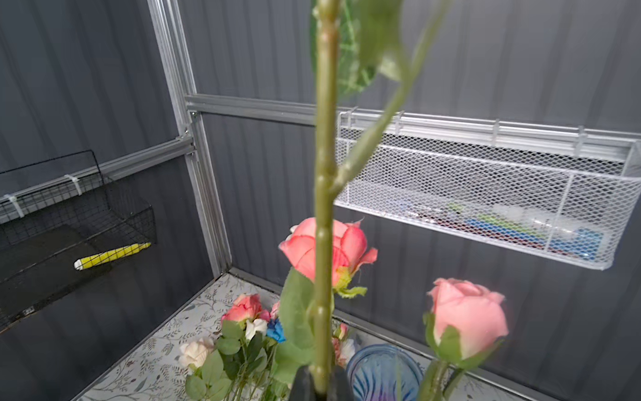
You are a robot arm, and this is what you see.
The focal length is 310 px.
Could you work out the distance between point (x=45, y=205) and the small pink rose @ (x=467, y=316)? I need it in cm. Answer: 67.5
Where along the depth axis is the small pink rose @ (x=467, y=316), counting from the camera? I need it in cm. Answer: 21.1
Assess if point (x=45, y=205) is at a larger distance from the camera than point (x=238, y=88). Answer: no
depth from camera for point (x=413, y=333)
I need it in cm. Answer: 70.4
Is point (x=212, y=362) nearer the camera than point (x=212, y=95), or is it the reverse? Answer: point (x=212, y=362)
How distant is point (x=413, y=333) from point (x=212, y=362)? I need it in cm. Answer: 44.3
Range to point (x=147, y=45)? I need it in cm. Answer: 67.4
